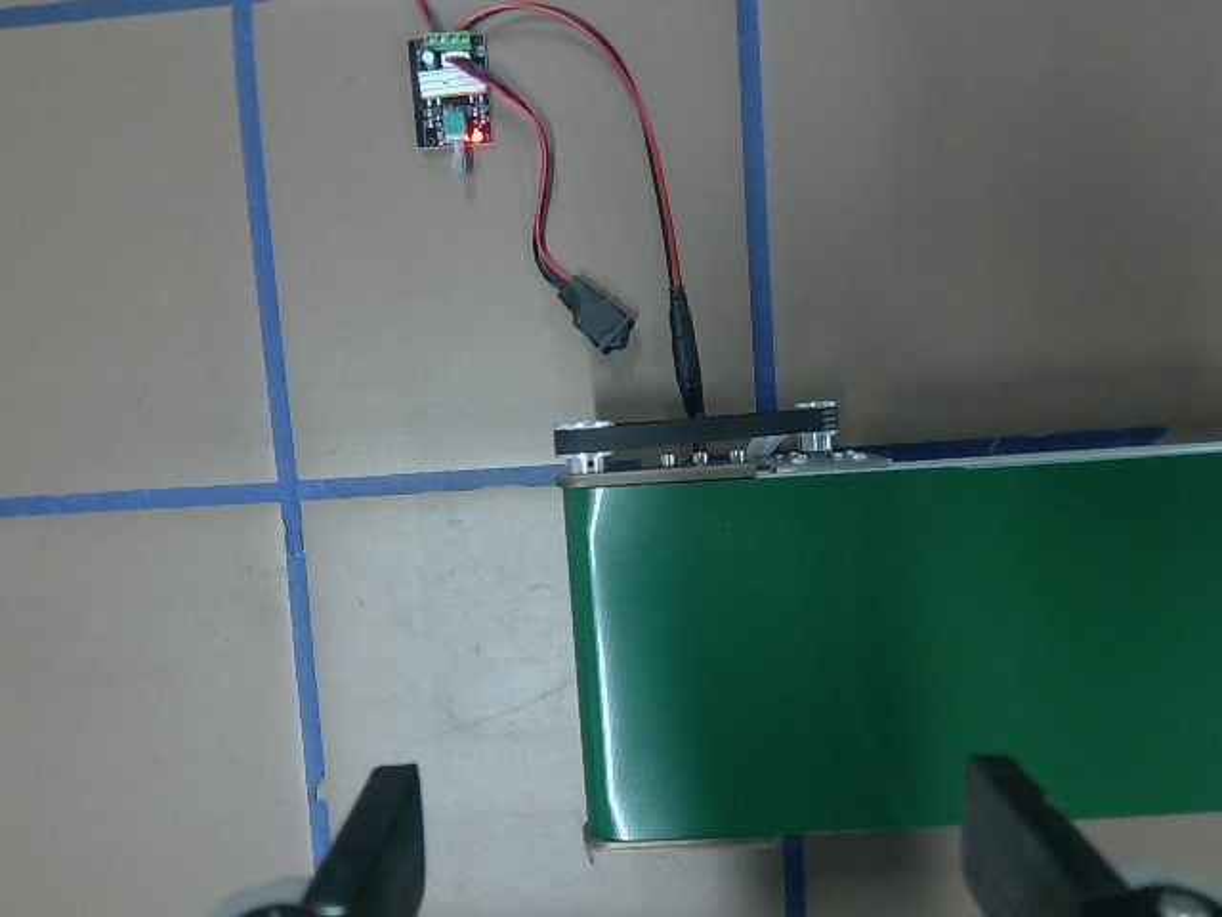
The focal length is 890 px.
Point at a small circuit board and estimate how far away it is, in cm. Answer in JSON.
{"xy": [451, 100], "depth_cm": 41.2}
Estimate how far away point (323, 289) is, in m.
0.430
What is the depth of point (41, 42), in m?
0.427
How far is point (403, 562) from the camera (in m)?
0.439
